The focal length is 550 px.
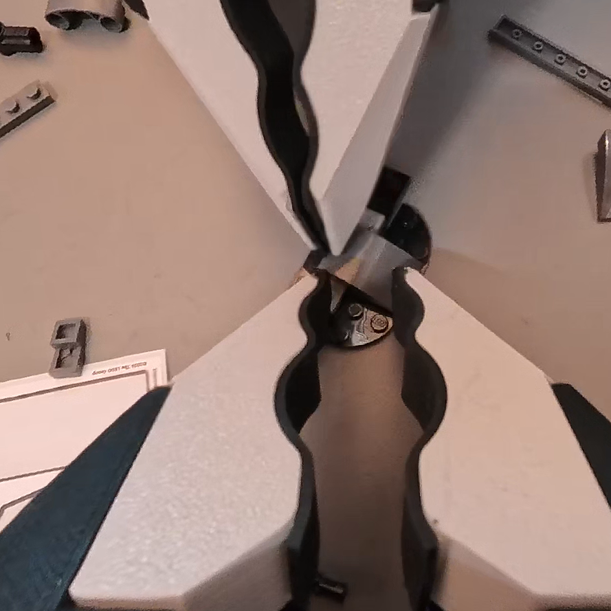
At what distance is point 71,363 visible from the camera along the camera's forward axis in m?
0.169

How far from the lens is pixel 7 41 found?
19.8 cm

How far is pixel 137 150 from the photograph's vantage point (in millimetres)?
188

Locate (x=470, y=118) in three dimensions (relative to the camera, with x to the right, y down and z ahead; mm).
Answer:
(53, -58, 173)

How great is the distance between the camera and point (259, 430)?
0.281 feet

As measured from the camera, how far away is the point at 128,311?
173 mm

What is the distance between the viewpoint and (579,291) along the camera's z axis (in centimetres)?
15.3

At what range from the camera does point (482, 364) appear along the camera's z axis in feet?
0.315

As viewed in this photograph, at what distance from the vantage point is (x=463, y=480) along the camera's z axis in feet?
0.242

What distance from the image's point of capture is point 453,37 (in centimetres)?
18.2
